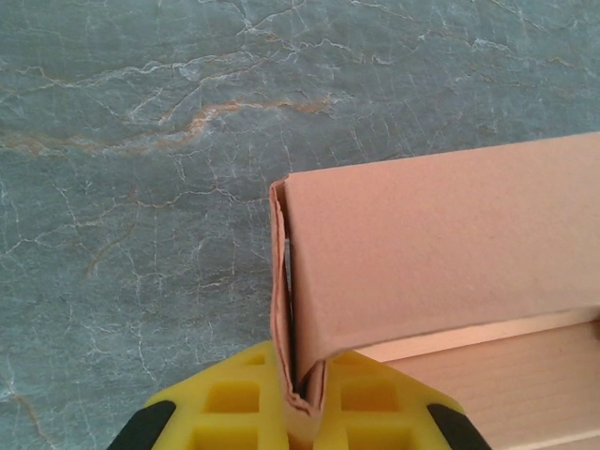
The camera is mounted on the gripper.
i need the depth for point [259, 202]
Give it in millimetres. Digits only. 190
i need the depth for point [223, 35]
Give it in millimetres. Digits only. 201
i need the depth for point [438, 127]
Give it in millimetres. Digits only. 242
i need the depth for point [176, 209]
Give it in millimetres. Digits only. 175
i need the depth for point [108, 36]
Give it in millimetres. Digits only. 179
